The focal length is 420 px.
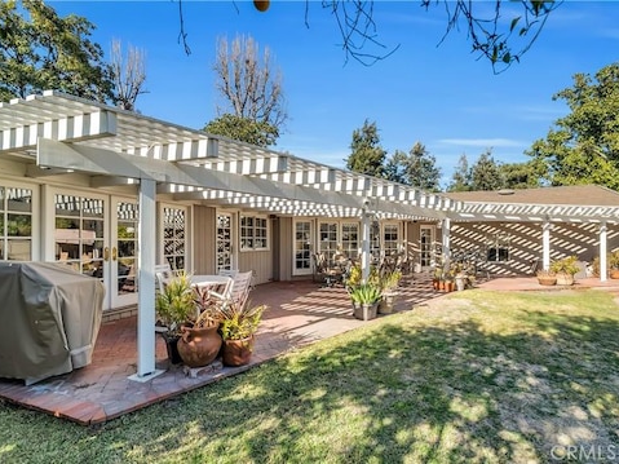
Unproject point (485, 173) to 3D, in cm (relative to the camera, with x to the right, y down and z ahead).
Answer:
(1414, -467, 3318)

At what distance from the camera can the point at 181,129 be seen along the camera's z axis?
3.83 meters

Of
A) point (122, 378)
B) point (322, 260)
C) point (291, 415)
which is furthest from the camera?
point (322, 260)

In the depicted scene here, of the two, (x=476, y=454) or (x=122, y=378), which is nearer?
(x=476, y=454)

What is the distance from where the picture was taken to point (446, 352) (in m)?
5.48

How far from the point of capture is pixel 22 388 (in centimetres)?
402

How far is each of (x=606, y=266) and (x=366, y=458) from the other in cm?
1376

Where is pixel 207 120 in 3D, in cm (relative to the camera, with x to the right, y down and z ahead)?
(-530, -579, 2193)

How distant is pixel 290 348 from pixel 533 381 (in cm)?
288

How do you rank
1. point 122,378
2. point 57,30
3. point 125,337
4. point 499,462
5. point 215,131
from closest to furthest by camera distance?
point 499,462 < point 122,378 < point 125,337 < point 57,30 < point 215,131

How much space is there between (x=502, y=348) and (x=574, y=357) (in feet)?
2.84

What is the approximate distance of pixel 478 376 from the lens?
4.56 metres

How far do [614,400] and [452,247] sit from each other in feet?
43.2

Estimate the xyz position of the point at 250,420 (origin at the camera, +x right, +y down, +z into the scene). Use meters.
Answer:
(-0.49, 1.57, 3.51)

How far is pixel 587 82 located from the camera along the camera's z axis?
973 inches

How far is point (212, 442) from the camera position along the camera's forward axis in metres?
3.17

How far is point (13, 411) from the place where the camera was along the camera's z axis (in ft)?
12.3

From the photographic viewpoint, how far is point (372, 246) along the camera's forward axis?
15.5 m

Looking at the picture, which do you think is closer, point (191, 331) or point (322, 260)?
point (191, 331)

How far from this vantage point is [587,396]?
4056mm

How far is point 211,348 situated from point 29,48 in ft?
53.9

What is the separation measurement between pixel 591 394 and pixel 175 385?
4117 mm

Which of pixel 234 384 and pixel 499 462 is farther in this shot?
pixel 234 384
